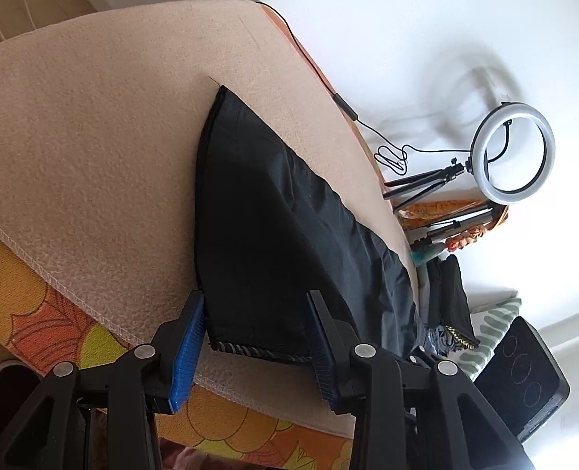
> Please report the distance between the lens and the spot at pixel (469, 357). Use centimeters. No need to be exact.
88
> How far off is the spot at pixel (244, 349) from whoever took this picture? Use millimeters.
117
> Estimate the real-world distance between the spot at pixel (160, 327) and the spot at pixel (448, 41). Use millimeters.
684
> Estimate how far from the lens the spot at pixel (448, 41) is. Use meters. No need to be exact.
0.43
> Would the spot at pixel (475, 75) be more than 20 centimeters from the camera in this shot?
Yes.
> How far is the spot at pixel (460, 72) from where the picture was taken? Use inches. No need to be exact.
19
